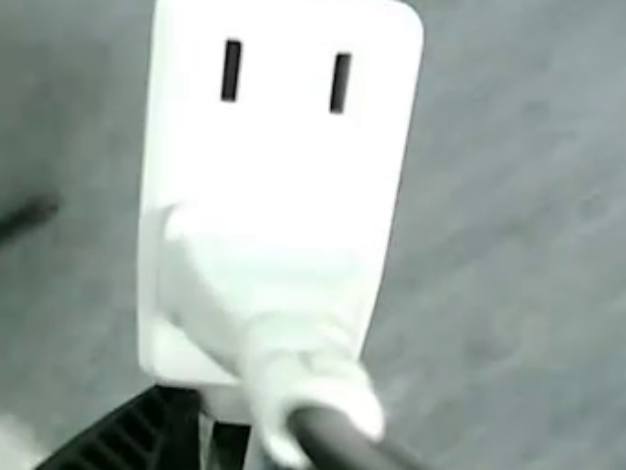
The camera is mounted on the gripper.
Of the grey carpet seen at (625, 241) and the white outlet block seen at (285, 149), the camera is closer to the white outlet block.
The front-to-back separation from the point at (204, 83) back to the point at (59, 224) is 10.1 centimeters.
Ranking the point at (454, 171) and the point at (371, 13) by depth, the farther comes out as the point at (454, 171).
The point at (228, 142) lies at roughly 11.2 centimeters from the camera.
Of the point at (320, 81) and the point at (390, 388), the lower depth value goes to the point at (320, 81).
